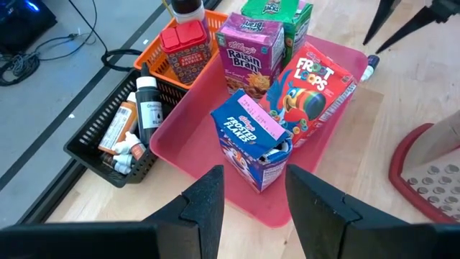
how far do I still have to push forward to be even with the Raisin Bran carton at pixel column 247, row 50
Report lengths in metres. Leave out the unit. 0.189
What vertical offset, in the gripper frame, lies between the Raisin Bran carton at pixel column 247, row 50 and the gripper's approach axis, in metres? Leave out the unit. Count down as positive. -0.053
